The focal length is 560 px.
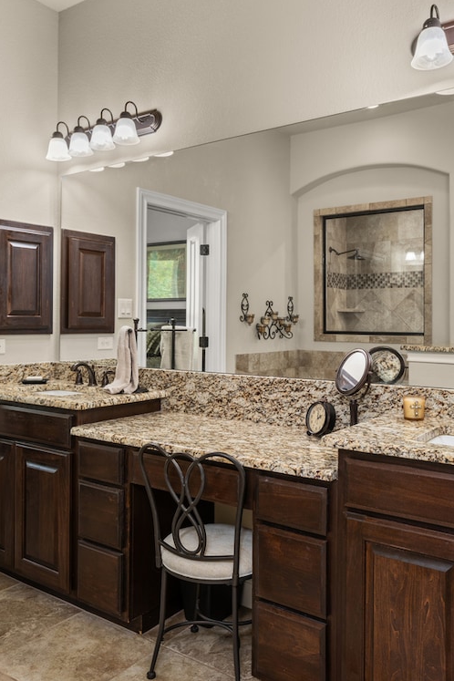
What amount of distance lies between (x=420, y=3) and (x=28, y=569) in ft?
9.73

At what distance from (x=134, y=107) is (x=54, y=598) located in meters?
2.50

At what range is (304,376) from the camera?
2.41 m

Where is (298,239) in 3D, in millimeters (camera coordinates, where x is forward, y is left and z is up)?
(2409, -309, 436)

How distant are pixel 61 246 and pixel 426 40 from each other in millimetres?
2289

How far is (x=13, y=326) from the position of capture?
3222mm

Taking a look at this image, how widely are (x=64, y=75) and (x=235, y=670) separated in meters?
3.30

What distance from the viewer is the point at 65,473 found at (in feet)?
8.28

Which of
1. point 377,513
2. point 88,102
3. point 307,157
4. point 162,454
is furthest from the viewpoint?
point 88,102

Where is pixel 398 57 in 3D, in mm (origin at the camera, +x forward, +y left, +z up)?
(2158, -670, 1102)

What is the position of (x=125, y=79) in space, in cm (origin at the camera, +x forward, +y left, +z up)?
(311, 56, 144)

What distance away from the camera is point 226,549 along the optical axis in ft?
6.46

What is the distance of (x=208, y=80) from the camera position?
2.75 metres

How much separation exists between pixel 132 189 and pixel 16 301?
93cm

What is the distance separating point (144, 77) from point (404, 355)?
2042 mm

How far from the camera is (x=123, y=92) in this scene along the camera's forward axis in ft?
10.2

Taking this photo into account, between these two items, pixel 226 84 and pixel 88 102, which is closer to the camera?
pixel 226 84

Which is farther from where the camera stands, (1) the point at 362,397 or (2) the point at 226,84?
(2) the point at 226,84

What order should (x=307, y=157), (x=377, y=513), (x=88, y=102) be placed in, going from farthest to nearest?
(x=88, y=102) > (x=307, y=157) > (x=377, y=513)

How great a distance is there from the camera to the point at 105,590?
236 centimetres

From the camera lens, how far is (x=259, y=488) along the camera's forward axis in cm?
187

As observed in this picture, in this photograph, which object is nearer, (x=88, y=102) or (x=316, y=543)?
(x=316, y=543)

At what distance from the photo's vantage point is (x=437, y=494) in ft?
4.98
